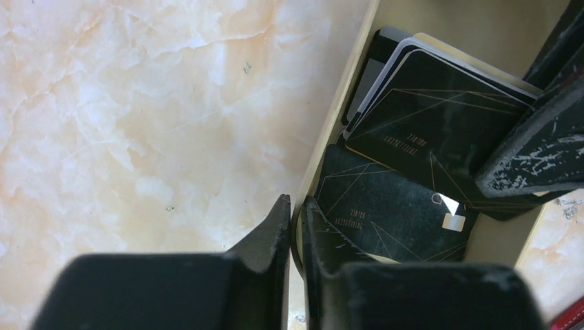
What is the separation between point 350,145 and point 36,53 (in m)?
0.211

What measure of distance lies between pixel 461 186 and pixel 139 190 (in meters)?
0.184

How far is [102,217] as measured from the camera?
0.643 feet

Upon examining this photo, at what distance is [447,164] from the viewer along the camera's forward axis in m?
0.123

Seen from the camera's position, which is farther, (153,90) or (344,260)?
(153,90)

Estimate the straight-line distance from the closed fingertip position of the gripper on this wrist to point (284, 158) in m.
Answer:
0.038

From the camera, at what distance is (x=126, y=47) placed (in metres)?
0.184

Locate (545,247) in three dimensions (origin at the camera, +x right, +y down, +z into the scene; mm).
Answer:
(141, 47, 167)

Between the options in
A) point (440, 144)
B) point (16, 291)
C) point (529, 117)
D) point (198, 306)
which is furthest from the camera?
point (16, 291)

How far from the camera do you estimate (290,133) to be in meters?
0.177

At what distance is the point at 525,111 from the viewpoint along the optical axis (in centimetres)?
10.2

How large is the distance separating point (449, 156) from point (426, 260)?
6.8 centimetres

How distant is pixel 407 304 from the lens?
3.0 cm

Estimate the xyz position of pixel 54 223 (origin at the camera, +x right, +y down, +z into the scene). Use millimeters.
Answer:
(-166, 40, 201)

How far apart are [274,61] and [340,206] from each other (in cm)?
9.2

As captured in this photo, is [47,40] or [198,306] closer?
[198,306]

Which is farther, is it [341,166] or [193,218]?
[193,218]

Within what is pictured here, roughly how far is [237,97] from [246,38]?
0.035 m

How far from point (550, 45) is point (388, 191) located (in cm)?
8.6

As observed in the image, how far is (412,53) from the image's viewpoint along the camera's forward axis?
10.2cm

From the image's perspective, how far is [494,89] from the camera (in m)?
0.101

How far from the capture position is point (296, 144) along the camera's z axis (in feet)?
0.581

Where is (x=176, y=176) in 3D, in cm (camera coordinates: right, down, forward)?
(-7.6, 0.7, 18.7)

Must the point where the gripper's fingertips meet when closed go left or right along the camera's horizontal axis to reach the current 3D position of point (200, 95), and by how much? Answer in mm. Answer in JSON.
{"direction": "left", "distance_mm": 59}

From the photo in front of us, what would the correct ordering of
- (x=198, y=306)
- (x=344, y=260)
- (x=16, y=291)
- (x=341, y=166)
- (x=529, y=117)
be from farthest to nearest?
(x=16, y=291)
(x=341, y=166)
(x=529, y=117)
(x=344, y=260)
(x=198, y=306)

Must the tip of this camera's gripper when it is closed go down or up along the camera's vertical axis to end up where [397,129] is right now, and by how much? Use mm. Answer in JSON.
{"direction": "up", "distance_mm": 34}

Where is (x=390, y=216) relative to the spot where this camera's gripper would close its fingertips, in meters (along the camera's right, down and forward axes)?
(0.049, 0.008, 0.007)
